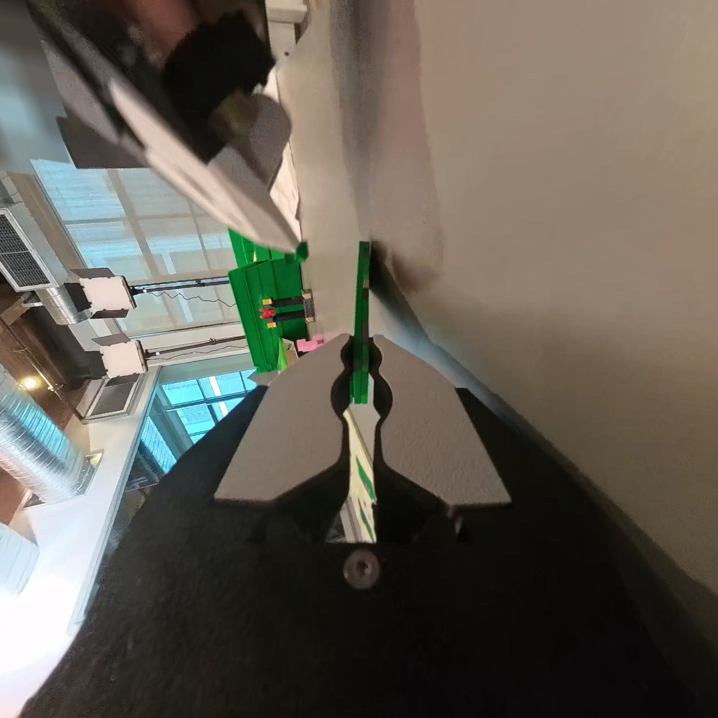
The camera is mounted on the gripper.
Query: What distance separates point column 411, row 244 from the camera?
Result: Roughly 0.136 meters from the viewpoint.
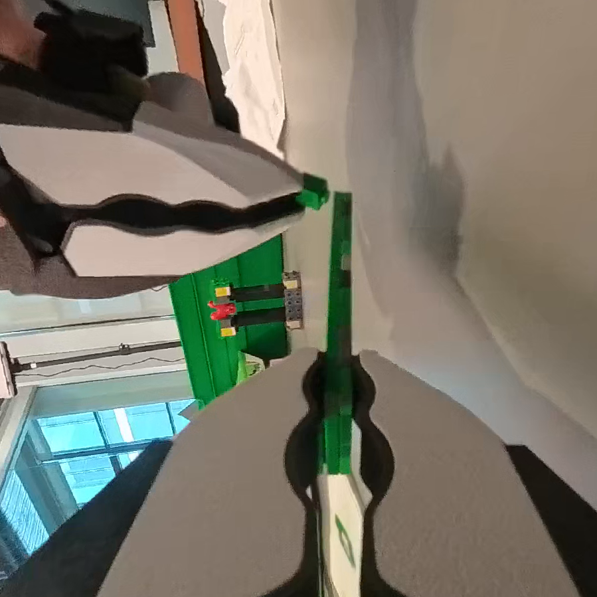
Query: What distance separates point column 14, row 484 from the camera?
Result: Roughly 4.491 meters from the viewpoint.
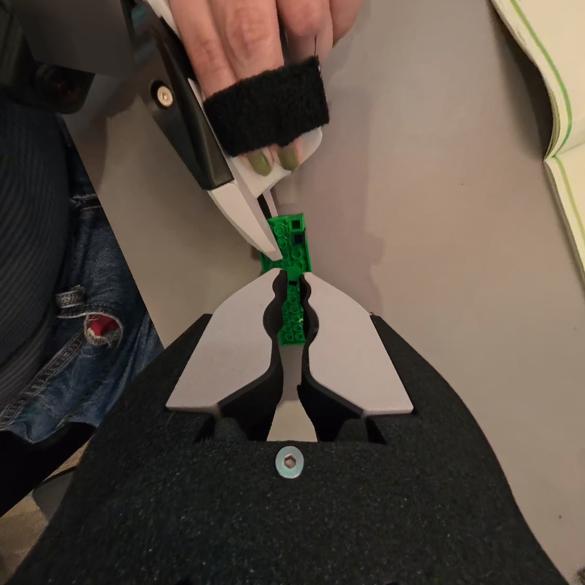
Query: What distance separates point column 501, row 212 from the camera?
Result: Roughly 0.171 meters from the viewpoint.
